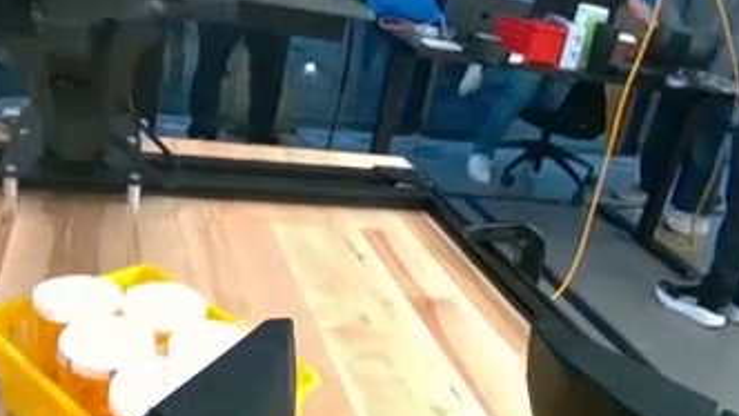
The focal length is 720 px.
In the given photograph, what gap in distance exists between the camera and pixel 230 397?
3.08 inches

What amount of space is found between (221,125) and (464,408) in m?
2.771

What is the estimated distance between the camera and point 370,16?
1.333 m

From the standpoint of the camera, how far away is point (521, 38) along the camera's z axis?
2773 millimetres

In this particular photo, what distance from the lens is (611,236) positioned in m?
3.415

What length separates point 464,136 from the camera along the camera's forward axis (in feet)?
11.461

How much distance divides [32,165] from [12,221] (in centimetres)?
7.7

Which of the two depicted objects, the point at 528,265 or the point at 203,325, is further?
the point at 528,265

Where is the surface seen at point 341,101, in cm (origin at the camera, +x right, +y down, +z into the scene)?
(-13.0, -48.9, 334.5)

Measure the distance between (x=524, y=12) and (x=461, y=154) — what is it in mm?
861

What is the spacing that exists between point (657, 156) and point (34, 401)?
3376mm

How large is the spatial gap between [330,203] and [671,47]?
269.1cm

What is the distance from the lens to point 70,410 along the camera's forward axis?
12.59 inches

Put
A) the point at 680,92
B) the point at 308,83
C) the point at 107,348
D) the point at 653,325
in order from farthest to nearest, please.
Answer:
the point at 308,83 → the point at 680,92 → the point at 653,325 → the point at 107,348

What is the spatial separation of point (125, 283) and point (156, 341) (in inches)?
2.70

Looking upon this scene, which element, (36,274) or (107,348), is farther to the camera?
(36,274)

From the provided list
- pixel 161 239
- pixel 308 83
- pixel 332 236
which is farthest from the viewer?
pixel 308 83

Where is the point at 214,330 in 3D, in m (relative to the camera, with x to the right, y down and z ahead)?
(-0.081, 0.064, 0.376)

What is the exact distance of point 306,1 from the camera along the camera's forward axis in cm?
126.5

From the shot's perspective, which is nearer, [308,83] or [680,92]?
[680,92]

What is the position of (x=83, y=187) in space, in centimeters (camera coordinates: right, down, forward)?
(-26.6, -1.8, 66.6)

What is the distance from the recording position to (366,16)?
131.4 centimetres

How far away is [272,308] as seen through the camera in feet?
1.780
